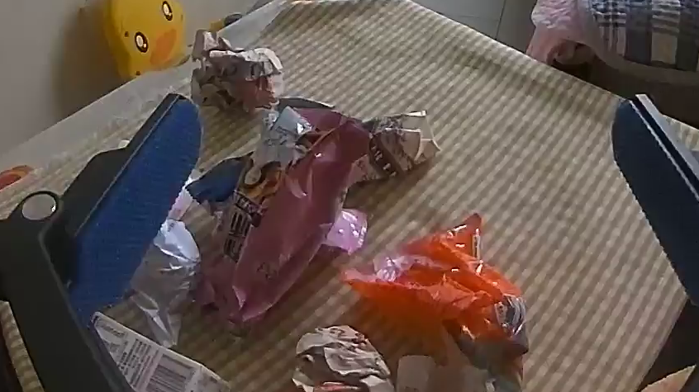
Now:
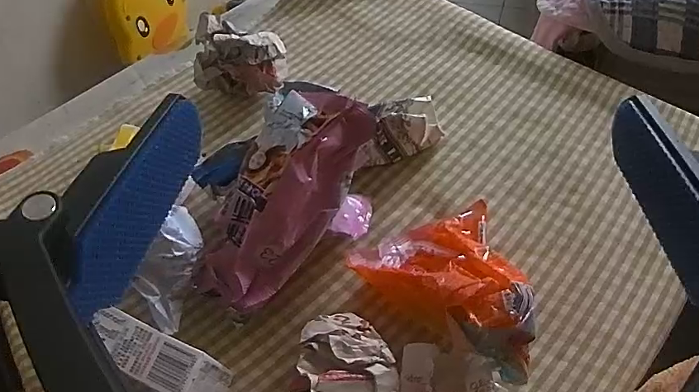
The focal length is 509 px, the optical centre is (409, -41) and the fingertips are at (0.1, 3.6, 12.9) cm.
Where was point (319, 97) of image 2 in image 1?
[314, 114]
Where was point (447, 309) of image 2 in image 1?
[442, 323]
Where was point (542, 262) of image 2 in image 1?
[537, 275]
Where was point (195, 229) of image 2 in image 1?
[192, 244]
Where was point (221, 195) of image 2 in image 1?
[218, 210]
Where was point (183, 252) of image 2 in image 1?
[180, 266]
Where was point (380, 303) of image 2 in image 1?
[377, 317]
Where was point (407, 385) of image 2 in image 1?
out of view
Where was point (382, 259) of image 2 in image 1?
[377, 273]
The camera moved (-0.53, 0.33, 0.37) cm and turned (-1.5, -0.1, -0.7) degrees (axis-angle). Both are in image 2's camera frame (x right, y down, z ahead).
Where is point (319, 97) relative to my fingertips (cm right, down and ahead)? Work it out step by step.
Match in image 1: (314, 114)
Lens distortion: small
Without the rotation = (314, 114) rotated by (1.5, 0.1, 0.7) degrees = (314, 98)
Disparity in x = 314 - 319 = -5 px, too small to triangulate
Depth: about 34.1 cm
Right of the camera: about -6.2 cm
Down from the camera: about 9.6 cm
Offset = (right, down, depth) - fingertips = (-6.2, 9.6, 34.1) - (0.1, 3.6, 12.9) = (-6.3, 6.0, 21.2) cm
Between the fingers? no
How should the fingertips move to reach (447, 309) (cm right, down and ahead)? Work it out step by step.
Match in image 1: (442, 323)
Lens distortion: too large to triangulate
Depth: about 23.8 cm
Right of the camera: about 2.2 cm
Down from the camera: about 19.9 cm
Offset = (right, down, depth) - fingertips = (2.2, 19.9, 23.8) - (0.1, 3.6, 12.9) = (2.1, 16.3, 10.9) cm
Between the fingers? no
